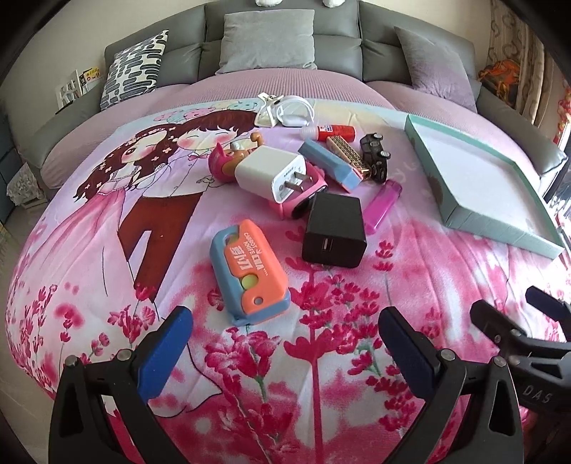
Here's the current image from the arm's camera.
Give the position of the orange-and-blue toy in the camera frame (x right, y down, z forward), in millimetres. (-20, 18, 130)
how far is the white plug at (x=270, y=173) from the camera along each axis (x right, y down, z forward)? give three numbers in millimetres. (-10, -53, 155)
